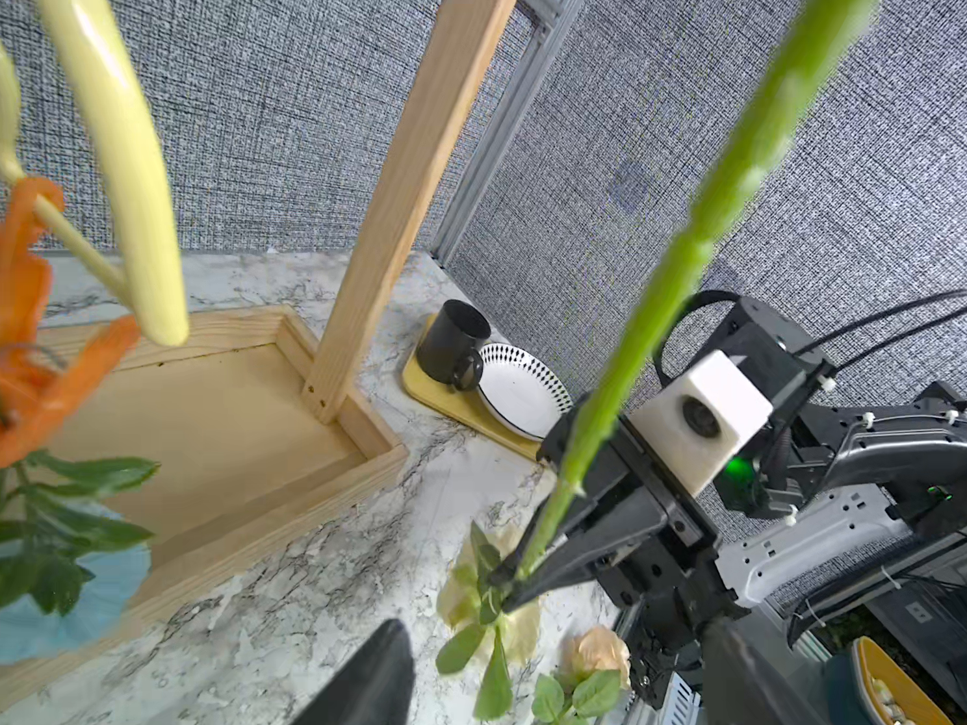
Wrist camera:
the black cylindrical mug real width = 3.2in
